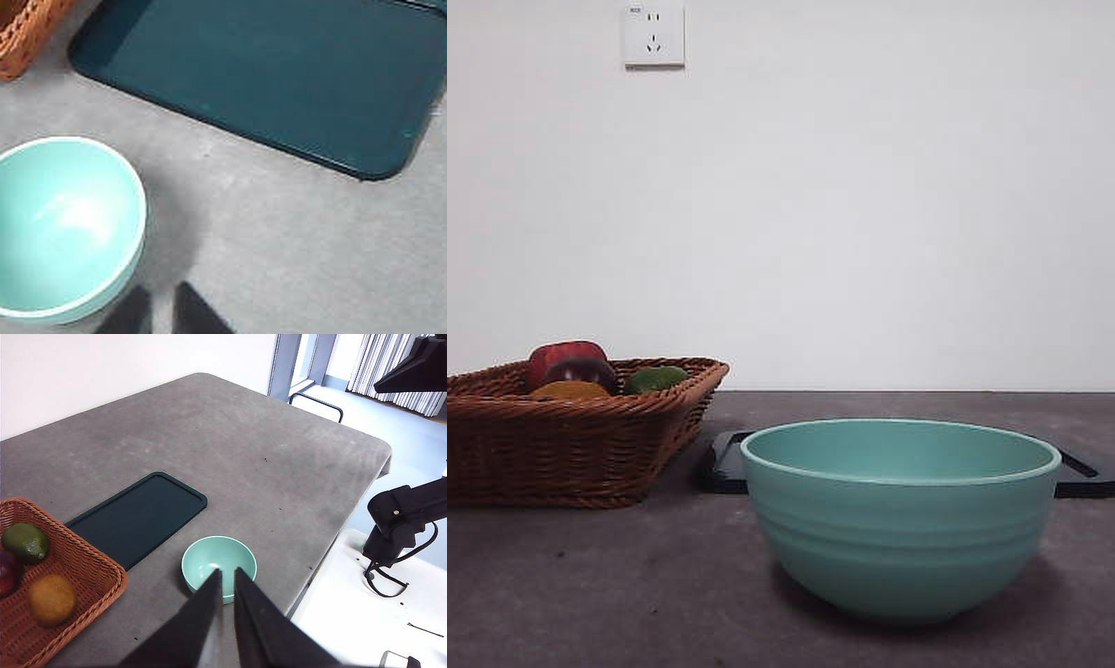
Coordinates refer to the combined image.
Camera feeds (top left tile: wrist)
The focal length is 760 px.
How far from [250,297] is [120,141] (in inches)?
5.86

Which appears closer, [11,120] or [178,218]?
[178,218]

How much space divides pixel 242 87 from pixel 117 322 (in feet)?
1.460

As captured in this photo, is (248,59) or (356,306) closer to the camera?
(356,306)

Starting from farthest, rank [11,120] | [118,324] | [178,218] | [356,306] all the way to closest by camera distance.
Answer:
[11,120], [178,218], [356,306], [118,324]

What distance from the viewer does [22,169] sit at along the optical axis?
18.97 inches

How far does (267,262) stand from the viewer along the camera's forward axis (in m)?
0.473

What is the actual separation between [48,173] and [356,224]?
19.9 cm

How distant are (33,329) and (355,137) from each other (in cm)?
24.0

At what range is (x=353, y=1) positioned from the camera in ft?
1.901

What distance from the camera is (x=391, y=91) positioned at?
0.529m

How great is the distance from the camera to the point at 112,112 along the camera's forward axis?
54.7cm

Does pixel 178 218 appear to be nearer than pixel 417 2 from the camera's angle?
Yes

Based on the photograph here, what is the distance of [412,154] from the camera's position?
505 millimetres

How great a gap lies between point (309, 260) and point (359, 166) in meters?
0.072

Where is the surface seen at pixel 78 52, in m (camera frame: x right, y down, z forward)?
(-0.112, -0.088, 0.577)

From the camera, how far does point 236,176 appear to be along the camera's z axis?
509 mm

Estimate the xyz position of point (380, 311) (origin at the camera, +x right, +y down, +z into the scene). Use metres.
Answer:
(0.089, 0.082, 0.450)

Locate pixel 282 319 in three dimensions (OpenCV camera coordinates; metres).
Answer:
(0.034, 0.089, 0.453)

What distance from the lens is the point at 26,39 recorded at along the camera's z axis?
0.543 m

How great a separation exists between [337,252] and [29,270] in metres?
0.192

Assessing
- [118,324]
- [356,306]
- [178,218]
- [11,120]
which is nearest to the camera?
[118,324]

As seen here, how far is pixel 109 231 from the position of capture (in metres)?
0.493
